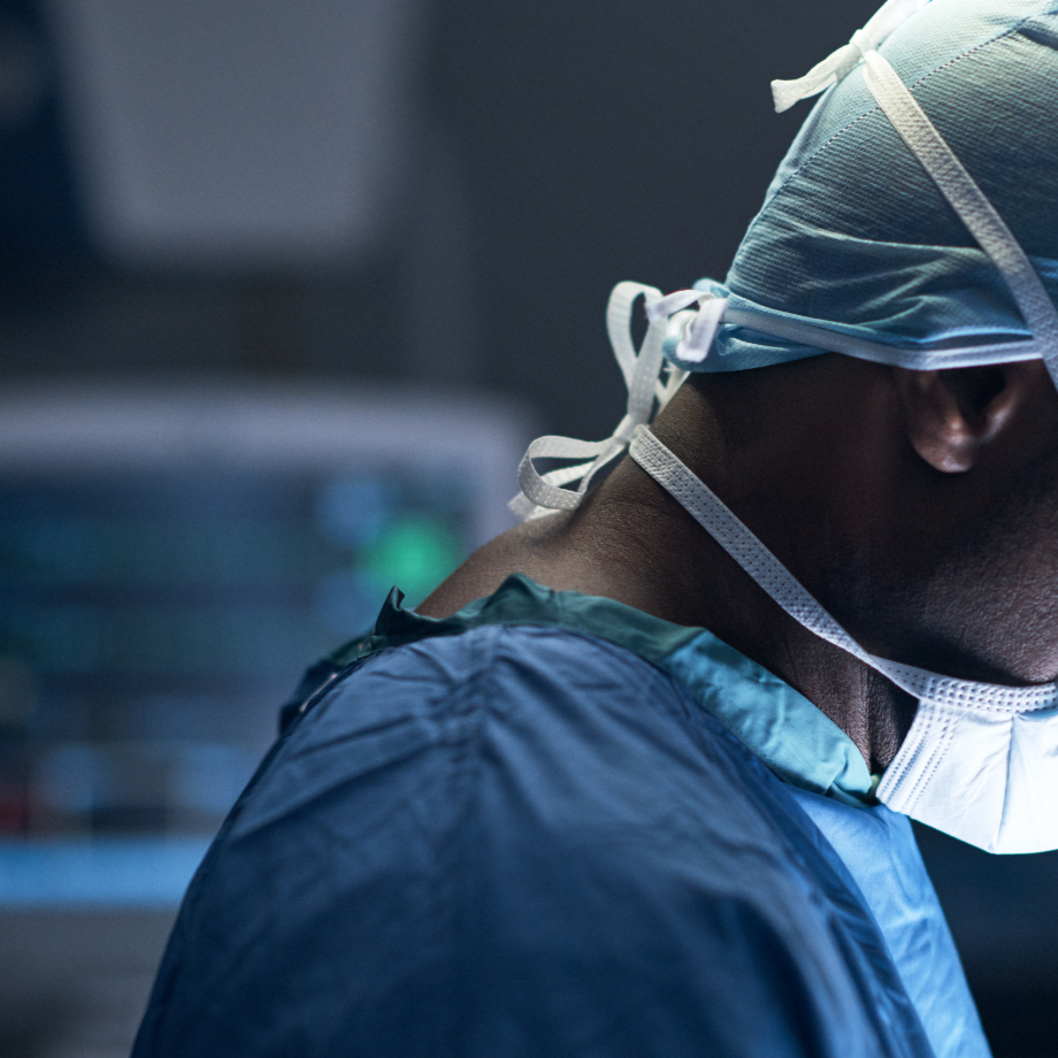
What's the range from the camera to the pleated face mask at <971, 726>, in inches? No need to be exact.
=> Roughly 25 inches from the viewpoint.
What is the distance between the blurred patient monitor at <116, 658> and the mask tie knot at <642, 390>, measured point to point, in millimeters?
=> approx 653 millimeters
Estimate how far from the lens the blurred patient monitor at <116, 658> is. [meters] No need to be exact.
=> The camera is 1.18 meters from the blurred patient monitor at <116, 658>.
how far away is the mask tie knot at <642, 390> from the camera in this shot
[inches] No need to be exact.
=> Roughly 24 inches from the viewpoint.
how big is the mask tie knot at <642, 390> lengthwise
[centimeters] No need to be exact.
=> 8 centimeters.
